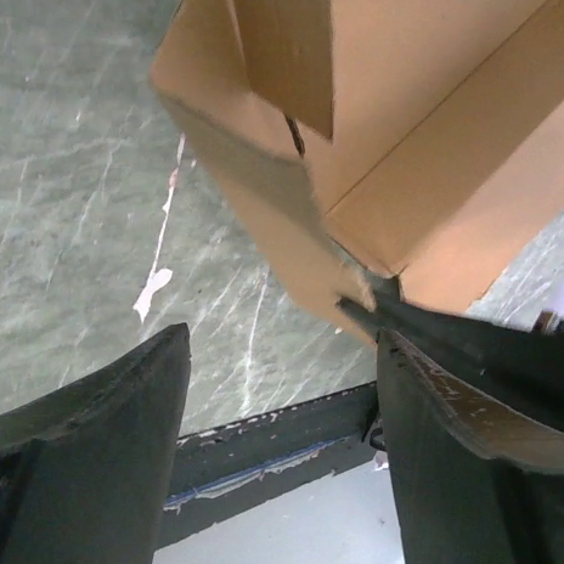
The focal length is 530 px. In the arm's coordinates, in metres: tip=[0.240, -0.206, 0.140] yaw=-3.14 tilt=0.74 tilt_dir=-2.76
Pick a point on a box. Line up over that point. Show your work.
Box: at (402, 111)
Spot straight below the gripper: (99, 179)
Offset right in the image ≈ 0.178 m
Offset up in the image ≈ -0.003 m
Image right, in the arm's axes = (cos(yaw), sin(yaw)) = (cos(-3.14), sin(-3.14)) = (-1.000, -0.002)
Image up, in the arm's axes = (-sin(yaw), cos(yaw)) = (0.002, -1.000)
Move = offset right × image right + offset up × image up = 0.178 × (-1.000, -0.002) + (-0.003) × (0.002, -1.000) = (-0.178, 0.003) m
Goal = tip + move = (0.240, -0.206) + (-0.178, 0.003) = (0.062, -0.203) m
Distance to move = √((-0.178)² + 0.003²) = 0.178 m
Lined up already (within 0.02 m)? 0.178 ≥ 0.02, so no
